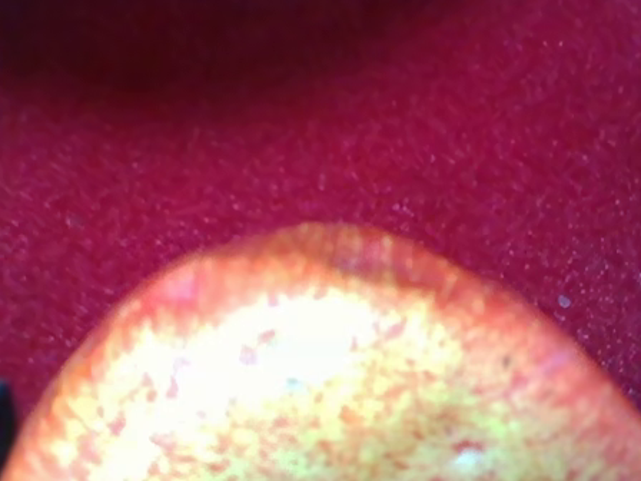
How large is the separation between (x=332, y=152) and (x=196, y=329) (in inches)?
2.72

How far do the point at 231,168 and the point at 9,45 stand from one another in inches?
1.55

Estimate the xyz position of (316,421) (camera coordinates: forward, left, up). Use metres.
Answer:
(0.073, 0.000, -0.015)

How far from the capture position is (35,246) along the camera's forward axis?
0.440ft

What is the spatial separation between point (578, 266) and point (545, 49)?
0.04 m

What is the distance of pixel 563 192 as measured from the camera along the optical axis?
14.3cm

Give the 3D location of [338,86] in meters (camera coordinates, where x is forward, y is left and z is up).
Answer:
(0.139, -0.003, 0.025)

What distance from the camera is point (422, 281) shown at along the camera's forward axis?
77 millimetres

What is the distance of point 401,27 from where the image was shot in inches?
5.50

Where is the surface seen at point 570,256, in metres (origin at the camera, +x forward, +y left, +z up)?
(0.143, -0.041, -0.003)

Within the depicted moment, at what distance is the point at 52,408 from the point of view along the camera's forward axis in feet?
0.25

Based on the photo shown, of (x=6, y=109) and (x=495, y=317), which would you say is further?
(x=6, y=109)

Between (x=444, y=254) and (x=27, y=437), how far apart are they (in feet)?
0.26

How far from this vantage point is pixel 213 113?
5.38 inches

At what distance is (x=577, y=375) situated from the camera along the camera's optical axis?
78mm

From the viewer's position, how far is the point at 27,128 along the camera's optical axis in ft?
0.44

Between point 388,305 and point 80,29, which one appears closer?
point 388,305

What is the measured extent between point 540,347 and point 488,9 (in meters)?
0.08

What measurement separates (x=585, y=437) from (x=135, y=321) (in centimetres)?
4.0

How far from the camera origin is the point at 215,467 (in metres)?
0.07

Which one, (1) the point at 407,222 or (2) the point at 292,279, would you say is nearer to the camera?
(2) the point at 292,279
